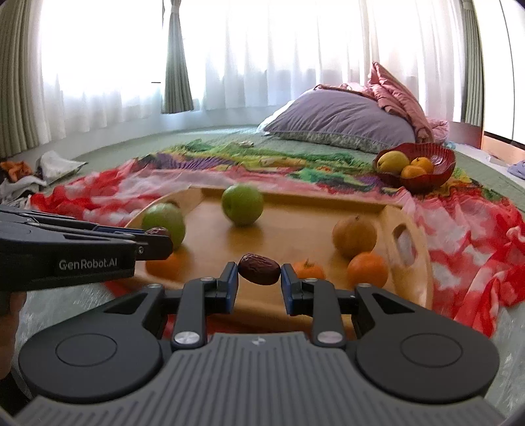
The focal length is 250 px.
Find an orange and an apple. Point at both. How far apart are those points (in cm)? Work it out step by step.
Orange: at (369, 268), depth ≈ 20.1 cm
Apple: at (243, 203), depth ≈ 31.8 cm
Offset across the image ≈ 13.5 cm
Depth offset = 31.8 − 20.1 = 11.7 cm
Distance = √(offset across the image² + depth offset²) = √(13.5² + 11.7²) = 17.9 cm
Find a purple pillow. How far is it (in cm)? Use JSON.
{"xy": [328, 117], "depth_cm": 93.7}
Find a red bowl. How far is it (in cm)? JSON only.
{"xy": [442, 157], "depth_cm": 47.3}
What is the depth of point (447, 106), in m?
1.225
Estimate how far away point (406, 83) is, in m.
1.310
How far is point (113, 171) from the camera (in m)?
0.639
